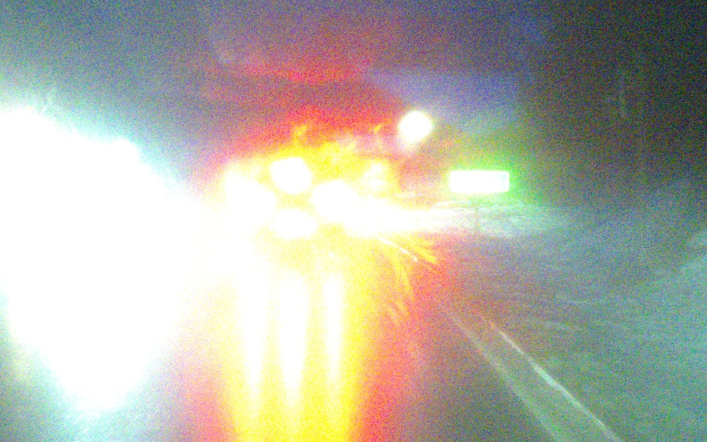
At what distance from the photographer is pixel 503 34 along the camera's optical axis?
31808 millimetres

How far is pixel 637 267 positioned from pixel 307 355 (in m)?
6.17

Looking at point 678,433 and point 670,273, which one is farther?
point 670,273

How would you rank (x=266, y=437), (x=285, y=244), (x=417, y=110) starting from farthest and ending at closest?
(x=417, y=110), (x=285, y=244), (x=266, y=437)

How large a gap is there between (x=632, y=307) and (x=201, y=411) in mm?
9563

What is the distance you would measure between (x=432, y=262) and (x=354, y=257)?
3212 millimetres

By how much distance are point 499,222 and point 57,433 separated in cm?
2202

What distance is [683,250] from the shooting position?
23026 millimetres

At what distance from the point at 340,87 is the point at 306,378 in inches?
479

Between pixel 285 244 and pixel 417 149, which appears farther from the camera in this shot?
pixel 417 149

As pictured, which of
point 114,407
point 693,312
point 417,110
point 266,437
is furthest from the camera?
point 417,110

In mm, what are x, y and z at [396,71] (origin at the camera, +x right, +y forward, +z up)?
(990, 39889, 3409)

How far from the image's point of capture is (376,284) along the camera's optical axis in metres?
32.0

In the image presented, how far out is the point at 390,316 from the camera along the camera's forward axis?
105ft

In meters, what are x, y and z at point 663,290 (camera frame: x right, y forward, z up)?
(3.71, 20.85, -0.83)

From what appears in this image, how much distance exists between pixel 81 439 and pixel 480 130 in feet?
72.9

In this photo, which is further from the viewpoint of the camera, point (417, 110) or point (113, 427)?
point (417, 110)

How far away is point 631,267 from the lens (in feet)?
86.0

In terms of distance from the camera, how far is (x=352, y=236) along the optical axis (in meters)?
29.3

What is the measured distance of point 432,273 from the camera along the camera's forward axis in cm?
3204

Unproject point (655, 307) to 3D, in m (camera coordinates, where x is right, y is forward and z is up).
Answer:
(3.34, 19.24, -0.95)

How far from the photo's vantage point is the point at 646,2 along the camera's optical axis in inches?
2244

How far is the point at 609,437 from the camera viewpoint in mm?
10021
